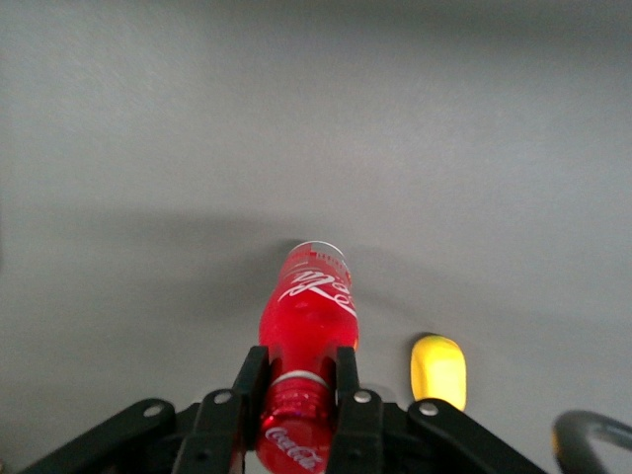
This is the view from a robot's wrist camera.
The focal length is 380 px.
Quick check: how far is point column 248, row 420 from the coke bottle seen at column 307, row 326? Reply in plain English.
Somewhere around 4.4 cm.
Find the depth of point column 574, row 58. Reply in plain English.
Roughly 31.4 cm from the viewpoint.
Estimate the camera's range to the coke bottle seen at column 307, row 326. Reply in plain English.
Its depth is about 15.1 cm.
depth from camera for point column 546, row 269
Reply in plain English.
The camera is 35.2 cm from point column 546, row 269.
I'd like the distance from the camera to point column 148, row 328. Reply in plain English.
The camera is 37.5 cm from point column 148, row 328.
Based on this photo, what's the distance between point column 546, row 269 and point column 488, row 195? Reply in plain English.
roughly 9.2 cm
Which one is farther, camera-wise: point column 248, row 420 or point column 454, row 120? Reply in plain English.
It would be point column 454, row 120.
So how far away from us is point column 488, row 195 in this picture? Reply in plain English.
33.9 cm from the camera.
